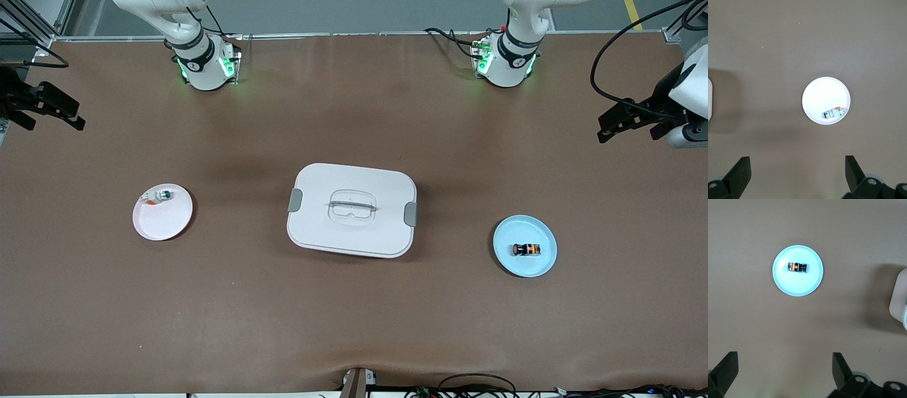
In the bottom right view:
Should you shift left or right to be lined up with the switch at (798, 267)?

right

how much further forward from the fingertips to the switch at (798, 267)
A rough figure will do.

~42 cm

